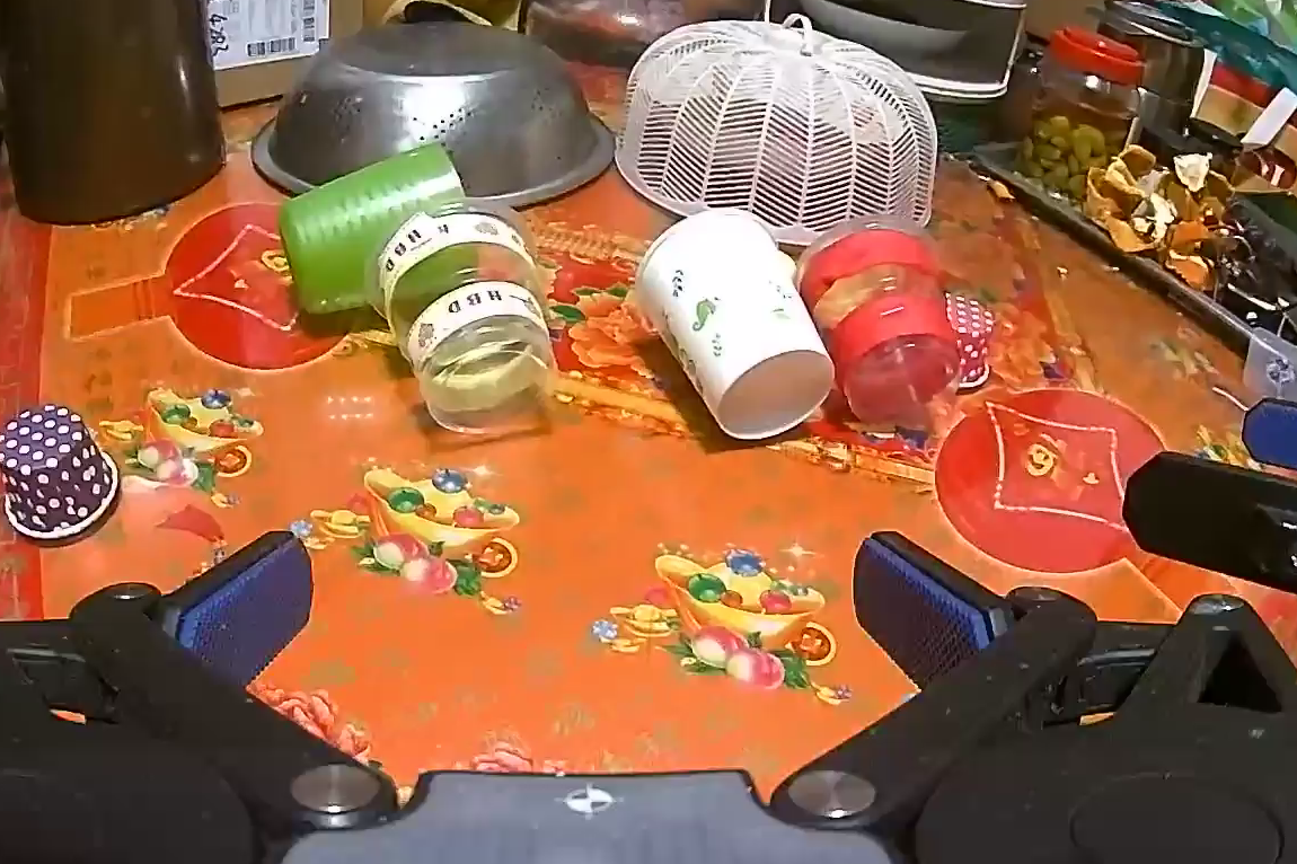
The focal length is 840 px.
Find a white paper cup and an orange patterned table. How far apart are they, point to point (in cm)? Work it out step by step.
White paper cup: at (734, 322), depth ≈ 32.6 cm
Orange patterned table: at (582, 485), depth ≈ 32.3 cm
Difference across the image ≈ 8.7 cm
Depth difference = 32.6 - 32.3 = 0.3 cm
Total distance = sqrt(difference across the image^2 + depth difference^2) = sqrt(8.7^2 + 0.3^2) = 8.7 cm
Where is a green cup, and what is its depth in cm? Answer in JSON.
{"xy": [356, 237], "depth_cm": 36.5}
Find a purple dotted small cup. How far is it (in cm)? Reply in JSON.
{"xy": [54, 474], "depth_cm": 25.7}
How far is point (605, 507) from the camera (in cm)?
31.5
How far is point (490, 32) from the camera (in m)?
0.586
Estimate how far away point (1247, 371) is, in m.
0.420
